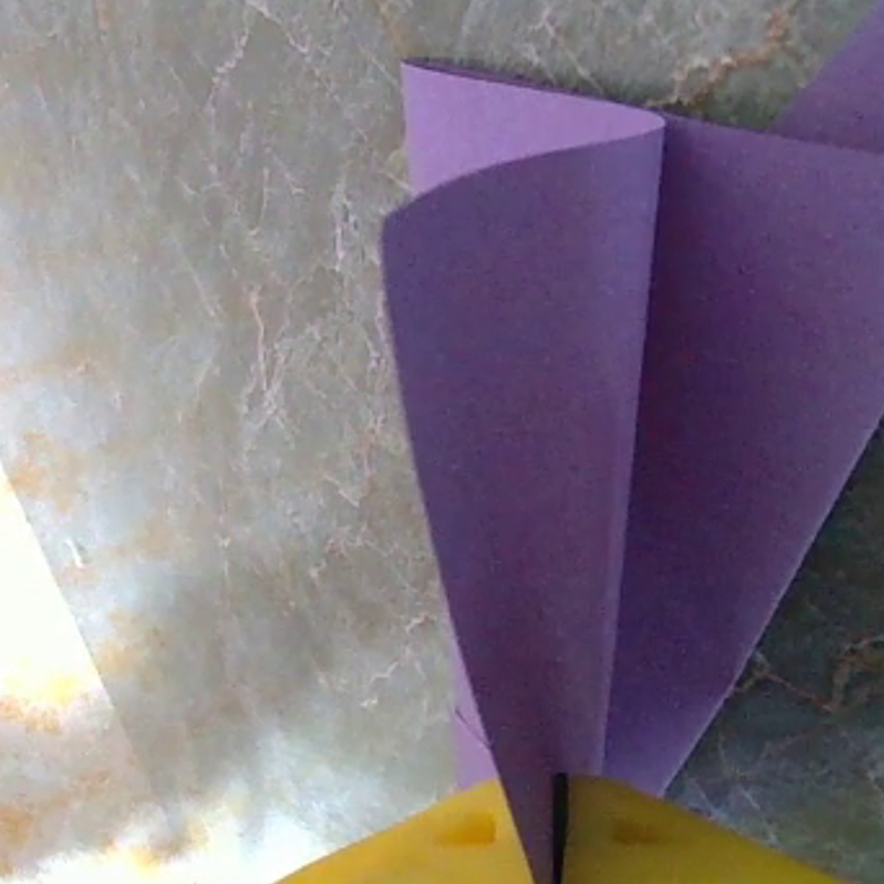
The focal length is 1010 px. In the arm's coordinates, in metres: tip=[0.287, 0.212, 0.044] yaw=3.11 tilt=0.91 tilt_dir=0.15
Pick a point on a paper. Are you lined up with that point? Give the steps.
Paper: at (665, 316)
Where the gripper would land if it went straight down: (776, 687)
Error right in the image ≈ -0.012 m
Error up in the image ≈ 0.042 m
Image right, in the arm's axes = (cos(yaw), sin(yaw)) = (cos(3.11), sin(3.11)) = (-1.000, 0.032)
Image up, in the arm's axes = (-sin(yaw), cos(yaw)) = (-0.032, -1.000)
Move = error right · image right + error up · image up = -0.012 · (-1.000, 0.032) + 0.042 · (-0.032, -1.000) = (0.011, -0.042) m
Goal = tip + move = (0.287, 0.212) + (0.011, -0.042) = (0.298, 0.170) m
Distance to move = √(0.011² + (-0.042)²) = 0.043 m
Lined up (within 0.02 m)? 0.043 ≥ 0.02, so no
